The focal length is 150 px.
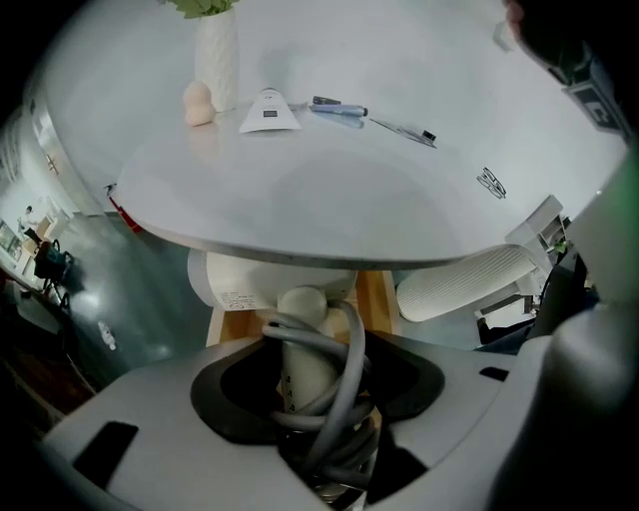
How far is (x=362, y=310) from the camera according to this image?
0.823 ft

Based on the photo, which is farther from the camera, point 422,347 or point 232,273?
point 232,273

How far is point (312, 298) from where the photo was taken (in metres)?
0.089

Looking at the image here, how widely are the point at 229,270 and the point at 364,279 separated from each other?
22.3cm

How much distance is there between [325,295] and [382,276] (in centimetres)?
13.8

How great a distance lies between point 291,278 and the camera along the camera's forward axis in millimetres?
90

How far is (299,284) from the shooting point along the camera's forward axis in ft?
0.303

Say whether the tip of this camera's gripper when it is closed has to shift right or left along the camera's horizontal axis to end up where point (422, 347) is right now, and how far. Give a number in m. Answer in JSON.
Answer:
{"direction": "right", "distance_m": 0.042}

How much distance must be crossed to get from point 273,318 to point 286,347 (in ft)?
0.060

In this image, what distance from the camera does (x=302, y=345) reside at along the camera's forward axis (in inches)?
2.95

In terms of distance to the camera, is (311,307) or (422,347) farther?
(311,307)

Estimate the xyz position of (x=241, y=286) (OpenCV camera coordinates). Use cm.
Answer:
(-4.9, 2.0, 8.9)

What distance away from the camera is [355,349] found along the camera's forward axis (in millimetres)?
65

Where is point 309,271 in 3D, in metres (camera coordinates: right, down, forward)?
(-0.006, 0.009, 0.090)

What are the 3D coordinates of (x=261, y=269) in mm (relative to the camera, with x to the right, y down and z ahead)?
(-33, 8, 85)

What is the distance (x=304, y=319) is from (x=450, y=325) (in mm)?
790

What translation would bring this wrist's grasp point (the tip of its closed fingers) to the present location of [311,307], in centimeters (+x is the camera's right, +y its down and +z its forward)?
(-1.2, -2.3, -2.4)

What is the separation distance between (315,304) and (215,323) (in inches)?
5.95

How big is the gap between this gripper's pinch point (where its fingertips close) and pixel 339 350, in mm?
40

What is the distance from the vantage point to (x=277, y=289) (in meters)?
0.092

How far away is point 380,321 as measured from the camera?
0.194 m

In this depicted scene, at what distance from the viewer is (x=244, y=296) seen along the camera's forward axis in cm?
9.2

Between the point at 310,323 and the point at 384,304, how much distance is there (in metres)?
0.148
